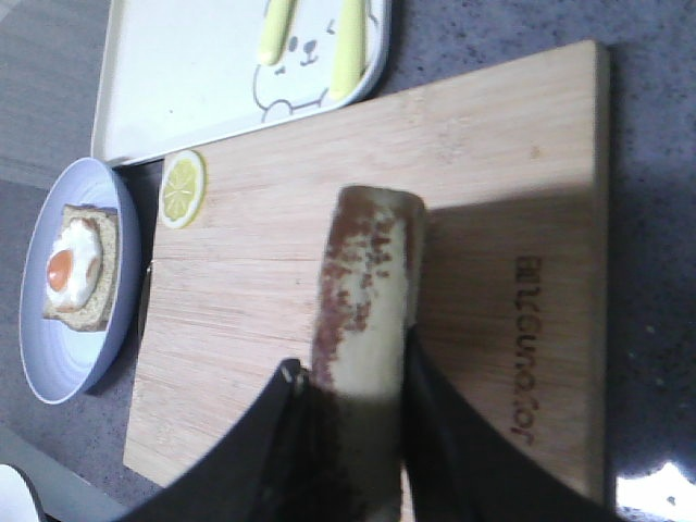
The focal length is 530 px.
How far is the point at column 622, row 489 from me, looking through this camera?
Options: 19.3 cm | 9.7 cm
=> 19.3 cm
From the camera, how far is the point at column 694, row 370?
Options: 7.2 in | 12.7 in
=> 7.2 in
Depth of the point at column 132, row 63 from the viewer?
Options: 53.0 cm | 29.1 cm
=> 53.0 cm
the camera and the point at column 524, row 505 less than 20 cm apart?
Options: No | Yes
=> Yes
